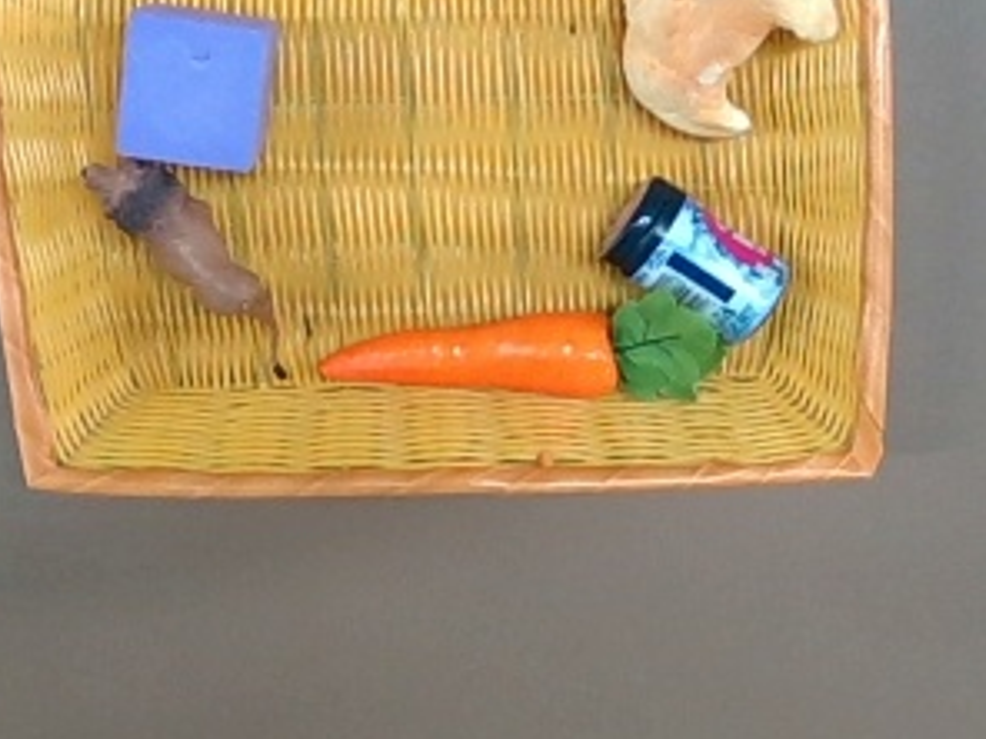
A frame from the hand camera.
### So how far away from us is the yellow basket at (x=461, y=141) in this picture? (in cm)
57.7 centimetres

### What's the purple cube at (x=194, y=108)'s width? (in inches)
2.4 inches

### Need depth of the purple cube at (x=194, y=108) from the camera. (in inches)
21.5 inches

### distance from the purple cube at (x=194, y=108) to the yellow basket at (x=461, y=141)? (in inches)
4.6 inches

